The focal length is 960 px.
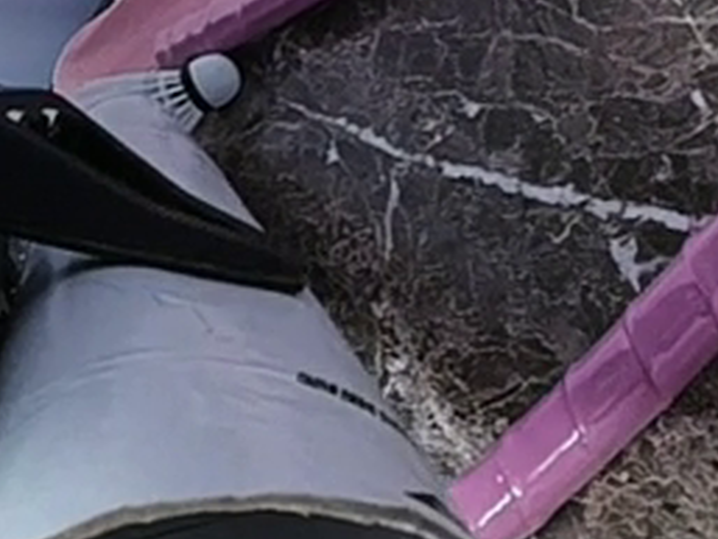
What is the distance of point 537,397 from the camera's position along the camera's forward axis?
0.296 metres

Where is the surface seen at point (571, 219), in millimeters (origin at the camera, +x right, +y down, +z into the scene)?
(70, -16, 311)

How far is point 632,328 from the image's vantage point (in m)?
0.257

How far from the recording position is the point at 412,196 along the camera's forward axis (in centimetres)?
36.4

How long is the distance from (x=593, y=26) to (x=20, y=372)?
0.839 ft

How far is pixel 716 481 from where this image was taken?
0.811ft

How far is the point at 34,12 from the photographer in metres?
0.645

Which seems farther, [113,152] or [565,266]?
[565,266]

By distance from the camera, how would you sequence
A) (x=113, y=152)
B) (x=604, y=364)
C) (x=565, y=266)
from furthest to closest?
(x=565, y=266), (x=604, y=364), (x=113, y=152)

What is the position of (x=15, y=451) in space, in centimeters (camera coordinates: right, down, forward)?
(-4.2, 2.3, 11.1)

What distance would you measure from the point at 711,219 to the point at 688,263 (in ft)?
0.102

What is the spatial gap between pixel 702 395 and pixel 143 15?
1.292 ft

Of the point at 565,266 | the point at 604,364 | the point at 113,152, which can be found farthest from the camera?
the point at 565,266

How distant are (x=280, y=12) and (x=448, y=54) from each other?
0.103 meters

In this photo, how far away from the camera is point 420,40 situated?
1.280ft

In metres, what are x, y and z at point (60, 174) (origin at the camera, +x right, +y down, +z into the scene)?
(-0.053, -0.017, 0.165)

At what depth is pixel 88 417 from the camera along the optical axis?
111mm

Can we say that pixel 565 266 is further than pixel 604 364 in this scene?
Yes

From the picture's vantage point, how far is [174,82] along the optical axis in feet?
1.520

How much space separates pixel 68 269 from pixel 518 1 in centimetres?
24.2

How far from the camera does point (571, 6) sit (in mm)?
340

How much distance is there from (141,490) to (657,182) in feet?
0.783
